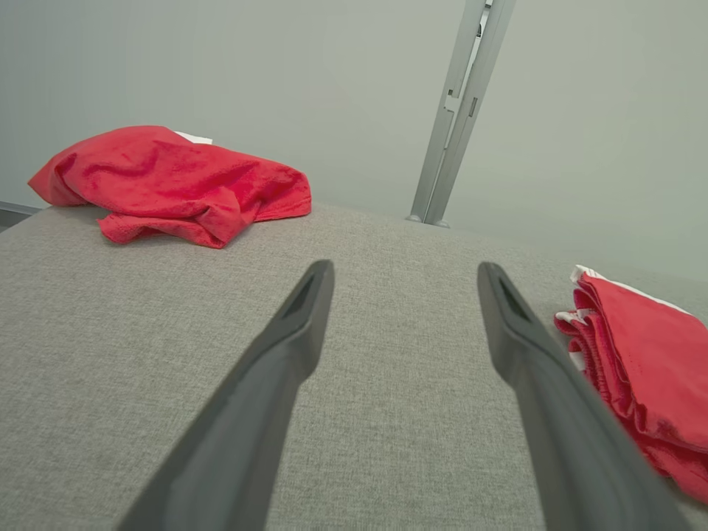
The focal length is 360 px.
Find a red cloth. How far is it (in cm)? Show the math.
Position in the image: (183, 189)
Edge pixels: (31, 179), (309, 193)
Apparent size = sqrt((309 - 31)**2 + (193 - 179)**2) = 278 px
True size ~ 27.8 cm
Depth = focal length * true size / apparent size = 360 * 27.8 / 278 = 36.0 cm
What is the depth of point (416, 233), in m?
0.434
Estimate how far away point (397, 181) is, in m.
0.758
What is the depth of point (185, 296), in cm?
26.2
